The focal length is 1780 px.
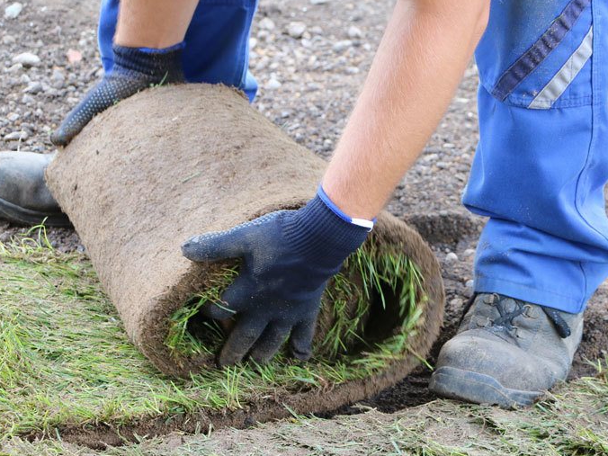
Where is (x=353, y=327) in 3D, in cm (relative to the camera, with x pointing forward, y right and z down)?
(455, 13, 26)

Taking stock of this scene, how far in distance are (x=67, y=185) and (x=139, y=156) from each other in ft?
1.45

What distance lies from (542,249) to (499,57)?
1.71ft

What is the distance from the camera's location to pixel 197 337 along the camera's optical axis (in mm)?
4296

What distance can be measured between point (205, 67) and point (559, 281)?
1.61m

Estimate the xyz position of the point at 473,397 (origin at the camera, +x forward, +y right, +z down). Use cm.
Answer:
(436, 42, 41)

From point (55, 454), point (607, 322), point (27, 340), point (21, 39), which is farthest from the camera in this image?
point (21, 39)

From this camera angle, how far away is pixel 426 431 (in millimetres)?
4063

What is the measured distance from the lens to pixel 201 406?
13.4 feet

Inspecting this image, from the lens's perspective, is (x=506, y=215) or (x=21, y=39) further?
(x=21, y=39)

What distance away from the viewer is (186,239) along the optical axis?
411 cm

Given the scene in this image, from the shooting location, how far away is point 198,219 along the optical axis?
423 centimetres

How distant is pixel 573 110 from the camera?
175 inches

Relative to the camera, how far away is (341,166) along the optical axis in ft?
12.2

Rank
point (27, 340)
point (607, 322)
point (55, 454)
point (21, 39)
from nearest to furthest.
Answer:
1. point (55, 454)
2. point (27, 340)
3. point (607, 322)
4. point (21, 39)

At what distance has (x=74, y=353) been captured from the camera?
4.29m

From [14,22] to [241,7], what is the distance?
8.61ft

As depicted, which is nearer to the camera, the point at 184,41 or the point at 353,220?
the point at 353,220

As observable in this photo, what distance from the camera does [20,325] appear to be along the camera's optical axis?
4392 mm

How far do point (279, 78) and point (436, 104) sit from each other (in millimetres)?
4260

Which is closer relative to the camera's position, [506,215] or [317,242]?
[317,242]

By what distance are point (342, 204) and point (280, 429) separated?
2.10ft

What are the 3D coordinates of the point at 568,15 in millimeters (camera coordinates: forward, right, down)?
(4321, 642, -515)
